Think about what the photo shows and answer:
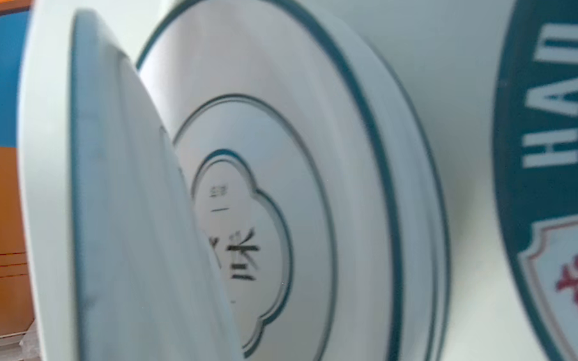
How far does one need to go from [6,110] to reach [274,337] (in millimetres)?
228

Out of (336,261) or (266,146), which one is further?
(266,146)

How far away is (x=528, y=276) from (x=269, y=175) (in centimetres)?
8.8

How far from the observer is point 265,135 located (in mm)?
164

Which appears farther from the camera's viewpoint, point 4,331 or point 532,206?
point 4,331

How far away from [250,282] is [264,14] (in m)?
0.095

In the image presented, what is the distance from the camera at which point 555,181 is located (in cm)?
11.1

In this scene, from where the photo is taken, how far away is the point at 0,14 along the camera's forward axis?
21.4 centimetres

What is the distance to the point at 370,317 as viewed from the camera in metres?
0.127

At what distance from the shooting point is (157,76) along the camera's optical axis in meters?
0.208

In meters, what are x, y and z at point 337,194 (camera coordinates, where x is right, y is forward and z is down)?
(0.014, 0.139, 0.005)

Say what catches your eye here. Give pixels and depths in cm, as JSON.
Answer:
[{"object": "green-rimmed plate", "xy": [559, 105], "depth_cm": 11.2}]

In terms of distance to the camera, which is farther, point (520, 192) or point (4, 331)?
point (4, 331)

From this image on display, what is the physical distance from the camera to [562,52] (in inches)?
4.40

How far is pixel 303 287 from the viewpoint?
0.155 meters

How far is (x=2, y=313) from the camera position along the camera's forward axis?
592 mm

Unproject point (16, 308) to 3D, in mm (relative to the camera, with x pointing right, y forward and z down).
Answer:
(-420, 600, 185)
